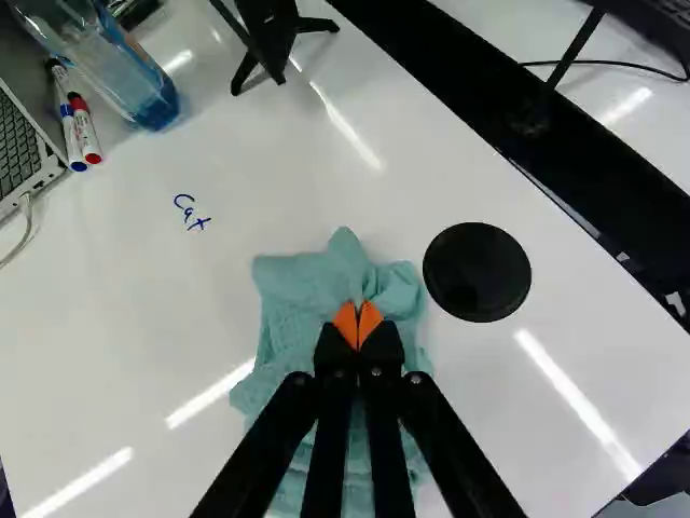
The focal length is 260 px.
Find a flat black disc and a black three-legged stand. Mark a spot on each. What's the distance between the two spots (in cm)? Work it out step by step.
Flat black disc: at (478, 272), depth ≈ 22.1 cm
Black three-legged stand: at (264, 32), depth ≈ 21.8 cm
Offset in the image plane ≈ 27.8 cm
Depth offset = 22.1 − 21.8 = 0.3 cm
Total distance = √(offset in the image plane² + depth offset²) = √(27.8² + 0.3²) = 27.8 cm
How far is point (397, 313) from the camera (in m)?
0.183
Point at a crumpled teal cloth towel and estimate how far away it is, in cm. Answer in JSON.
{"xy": [297, 281], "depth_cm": 20.1}
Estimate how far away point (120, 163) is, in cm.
31.2
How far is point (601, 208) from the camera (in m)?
0.234
